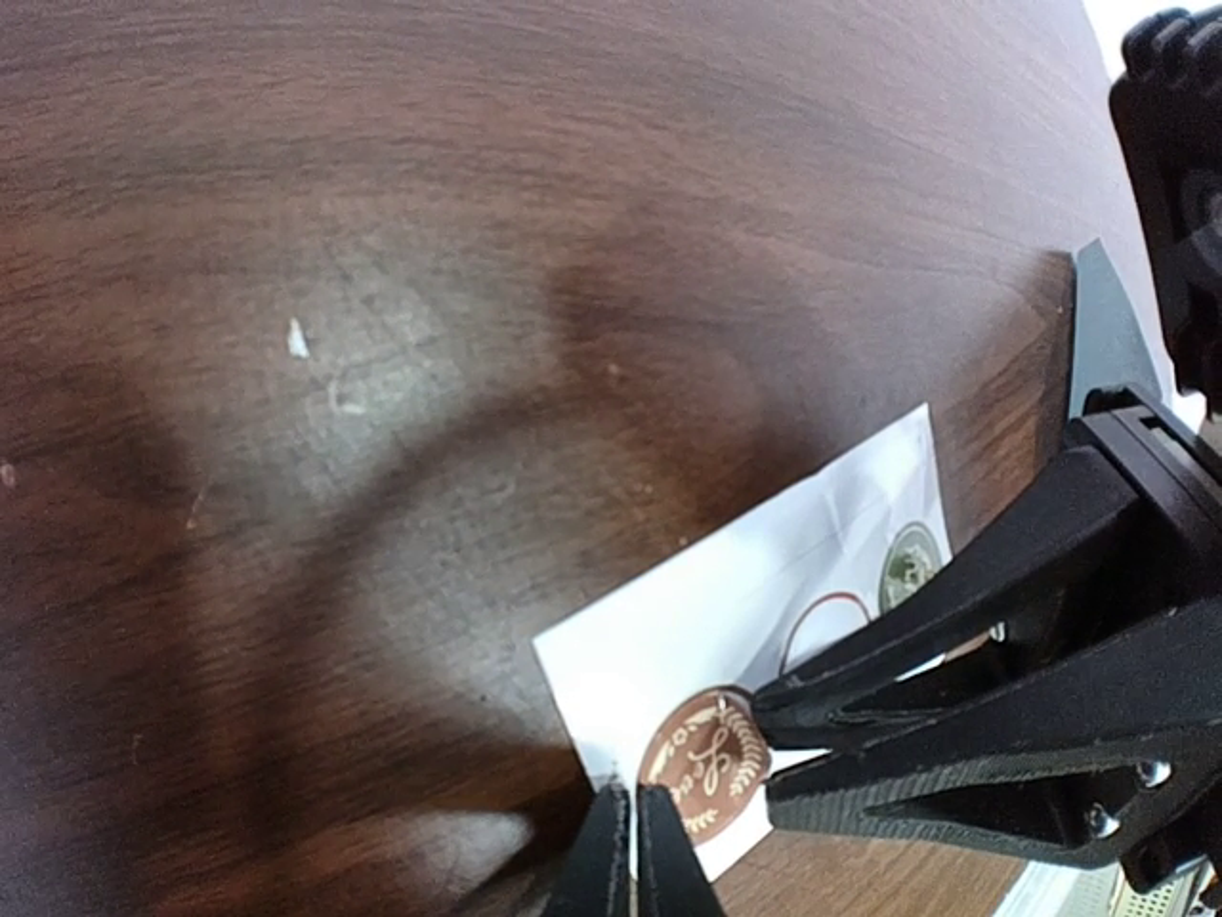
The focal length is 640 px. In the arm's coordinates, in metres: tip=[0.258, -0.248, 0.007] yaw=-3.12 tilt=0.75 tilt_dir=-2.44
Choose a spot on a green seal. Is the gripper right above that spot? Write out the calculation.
Green seal: pixel (913, 558)
Going straight down, the gripper lands at: (619, 801)
Offset right in the picture ~ 0.087 m
Offset up in the picture ~ 0.034 m
Picture right, in the arm's axes = (cos(yaw), sin(yaw)) = (cos(-3.12), sin(-3.12)) = (-1.000, -0.022)
Picture up, in the arm's axes = (-sin(yaw), cos(yaw)) = (0.022, -1.000)
Move = offset right * picture right + offset up * picture up = 0.087 * (-1.000, -0.022) + 0.034 * (0.022, -1.000) = (-0.086, -0.036) m
Target = tip + move = (0.258, -0.248) + (-0.086, -0.036) = (0.172, -0.284) m
Length of the move = sqrt((-0.086)**2 + (-0.036)**2) = 0.093 m
Lined up (within 0.02 m)? 0.093 >= 0.02, so no
